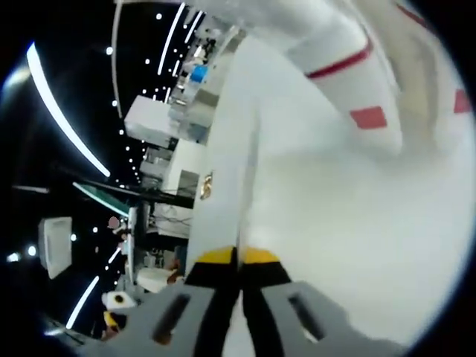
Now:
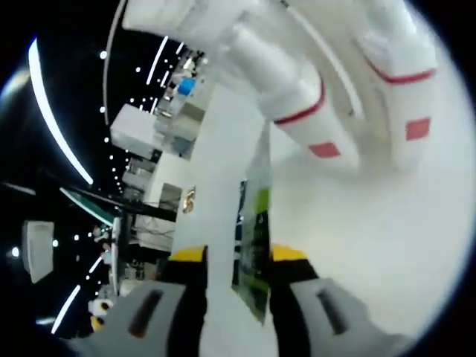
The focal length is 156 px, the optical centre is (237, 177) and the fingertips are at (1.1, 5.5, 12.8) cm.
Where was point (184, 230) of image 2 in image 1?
[203, 218]
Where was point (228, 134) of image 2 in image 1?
[245, 115]
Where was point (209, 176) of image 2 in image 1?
[227, 161]
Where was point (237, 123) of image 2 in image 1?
[254, 104]
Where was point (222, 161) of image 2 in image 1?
[239, 143]
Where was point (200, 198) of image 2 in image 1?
[217, 184]
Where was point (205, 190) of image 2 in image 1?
[224, 174]
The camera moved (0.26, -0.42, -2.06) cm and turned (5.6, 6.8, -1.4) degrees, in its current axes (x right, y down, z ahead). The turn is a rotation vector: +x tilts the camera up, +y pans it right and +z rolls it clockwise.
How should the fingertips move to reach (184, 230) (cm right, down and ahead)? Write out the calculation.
Same point in image 1: (203, 218)
Lens distortion: small
Corrected for the turn = (203, 218) rotated by (-5.6, -6.8, 1.4) degrees = (180, 235)
Disparity in y = 235 - 230 = 5 px, too small to triangulate
Estimated depth ≈ 34.6 cm
Right of the camera ≈ -12.8 cm
Down from the camera ≈ 13.0 cm
From the fingertips = (right, down, depth) - fingertips = (-12.8, 13.0, 34.6) - (1.1, 5.5, 12.8) = (-13.9, 7.5, 21.8) cm
Is that point where the fingertips would close? no
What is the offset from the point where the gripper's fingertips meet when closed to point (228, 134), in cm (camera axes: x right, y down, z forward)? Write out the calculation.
Same point in image 1: (245, 115)
Lens distortion: small
Corrected for the turn = (245, 115) rotated by (-5.6, -6.8, 1.4) degrees = (228, 132)
Disparity in y = 132 - 134 = -2 px, too small to triangulate
Estimated depth ≈ 33.4 cm
Right of the camera ≈ -2.0 cm
Down from the camera ≈ -9.4 cm
From the fingertips = (right, down, depth) - fingertips = (-2.0, -9.4, 33.4) - (1.1, 5.5, 12.8) = (-3.1, -14.9, 20.6) cm
Is that point where the fingertips would close? no
